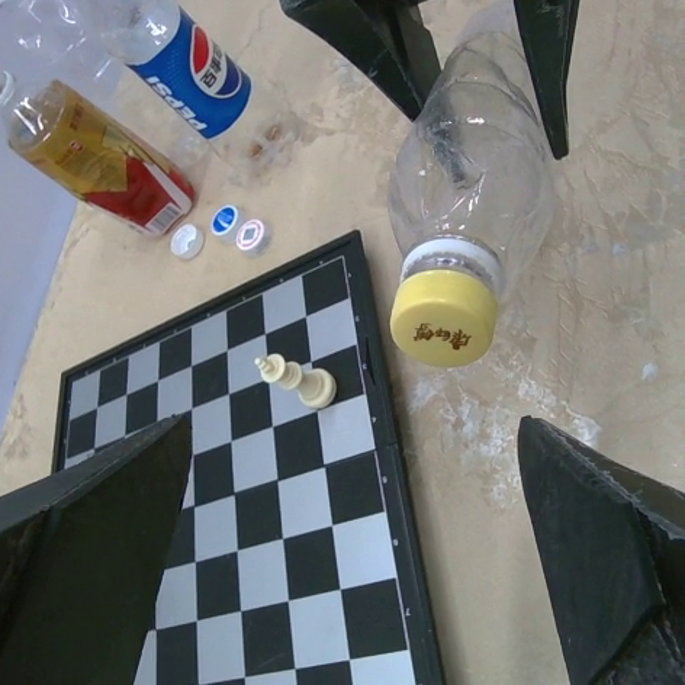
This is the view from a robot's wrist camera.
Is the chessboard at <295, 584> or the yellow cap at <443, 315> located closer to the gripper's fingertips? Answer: the yellow cap
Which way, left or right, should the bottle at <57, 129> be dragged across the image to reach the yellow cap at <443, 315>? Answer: right
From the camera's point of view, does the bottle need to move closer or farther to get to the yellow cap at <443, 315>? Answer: closer
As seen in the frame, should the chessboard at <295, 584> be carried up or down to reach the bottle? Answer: up
